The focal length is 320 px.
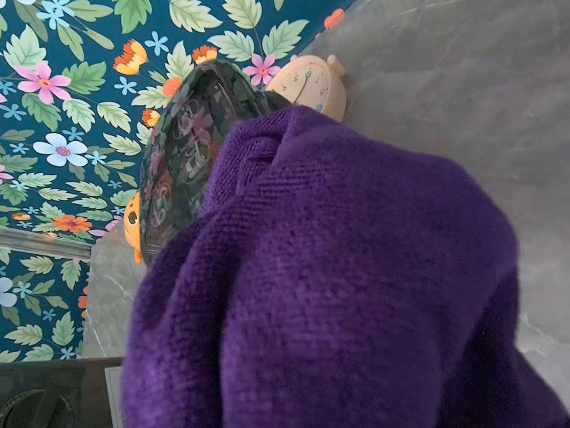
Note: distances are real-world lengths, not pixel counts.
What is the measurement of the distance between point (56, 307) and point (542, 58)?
1.027m

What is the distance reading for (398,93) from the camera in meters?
0.372

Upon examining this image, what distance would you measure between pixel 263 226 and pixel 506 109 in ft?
1.064

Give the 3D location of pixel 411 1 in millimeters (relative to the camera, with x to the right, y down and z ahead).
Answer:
(153, -241, 399)

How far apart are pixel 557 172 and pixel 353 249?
0.965ft

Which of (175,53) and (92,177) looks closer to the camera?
(175,53)

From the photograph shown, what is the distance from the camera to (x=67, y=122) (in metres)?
0.545

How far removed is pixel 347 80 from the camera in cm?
42.8

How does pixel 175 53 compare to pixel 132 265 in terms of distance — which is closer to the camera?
pixel 175 53

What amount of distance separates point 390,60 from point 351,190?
0.388m

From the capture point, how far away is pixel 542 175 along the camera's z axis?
10.69 inches

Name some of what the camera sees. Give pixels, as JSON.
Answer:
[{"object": "purple cloth", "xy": [339, 308]}]

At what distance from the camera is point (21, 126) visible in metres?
0.535

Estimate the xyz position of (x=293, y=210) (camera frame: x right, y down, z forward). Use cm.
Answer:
(0.2, -0.1, 6.2)

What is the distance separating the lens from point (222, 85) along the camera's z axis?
0.172 meters

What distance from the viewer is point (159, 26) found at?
0.440m

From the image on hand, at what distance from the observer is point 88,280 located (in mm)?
881

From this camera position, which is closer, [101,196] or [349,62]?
[349,62]
